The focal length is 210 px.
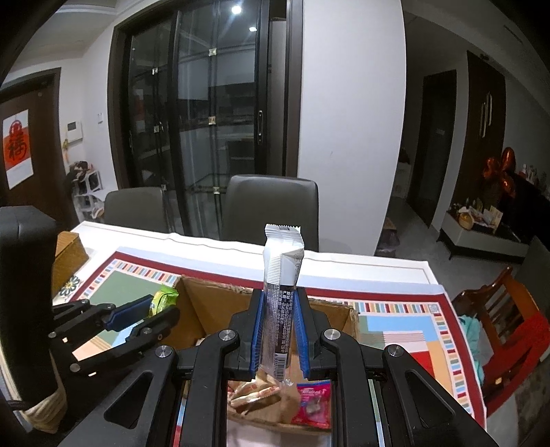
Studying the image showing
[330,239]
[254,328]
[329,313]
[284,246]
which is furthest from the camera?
[330,239]

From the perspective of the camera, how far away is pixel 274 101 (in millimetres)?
1070

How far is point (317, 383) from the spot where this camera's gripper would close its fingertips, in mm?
201

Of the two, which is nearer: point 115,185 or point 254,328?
point 254,328

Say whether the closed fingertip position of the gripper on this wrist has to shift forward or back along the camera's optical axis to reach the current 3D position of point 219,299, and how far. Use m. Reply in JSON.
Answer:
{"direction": "forward", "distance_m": 0.137}

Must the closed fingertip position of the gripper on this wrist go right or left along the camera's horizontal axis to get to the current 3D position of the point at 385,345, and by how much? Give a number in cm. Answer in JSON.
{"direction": "right", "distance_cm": 19.9}

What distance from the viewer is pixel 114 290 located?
1.323ft

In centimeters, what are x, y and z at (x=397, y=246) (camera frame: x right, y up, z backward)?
(91.8, -7.5, -144.9)

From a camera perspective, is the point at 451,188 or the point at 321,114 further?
the point at 451,188

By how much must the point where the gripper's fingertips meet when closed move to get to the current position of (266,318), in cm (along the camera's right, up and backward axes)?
(-0.7, -1.0, 1.5)

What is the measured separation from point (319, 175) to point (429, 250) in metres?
1.565

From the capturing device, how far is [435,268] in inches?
61.79

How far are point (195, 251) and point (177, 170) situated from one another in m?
1.135

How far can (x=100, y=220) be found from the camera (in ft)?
4.352

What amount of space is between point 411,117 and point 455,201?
1.589 meters

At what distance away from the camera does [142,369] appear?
5.3 cm

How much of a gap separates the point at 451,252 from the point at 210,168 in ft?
7.827

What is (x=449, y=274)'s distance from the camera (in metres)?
1.480

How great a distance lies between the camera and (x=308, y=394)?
224 millimetres

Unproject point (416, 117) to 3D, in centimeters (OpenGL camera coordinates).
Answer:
(209.8, 181.8, -232.7)

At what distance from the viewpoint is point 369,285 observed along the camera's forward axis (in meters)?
0.461

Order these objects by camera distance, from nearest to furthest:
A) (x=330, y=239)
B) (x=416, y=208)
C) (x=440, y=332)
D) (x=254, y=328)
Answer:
(x=254, y=328), (x=440, y=332), (x=330, y=239), (x=416, y=208)

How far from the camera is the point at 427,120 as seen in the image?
2.123 meters

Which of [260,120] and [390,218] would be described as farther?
[390,218]

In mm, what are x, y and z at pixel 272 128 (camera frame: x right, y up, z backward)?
(-32, 656, -1161)

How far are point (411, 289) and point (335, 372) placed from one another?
497mm

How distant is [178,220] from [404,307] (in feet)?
5.887
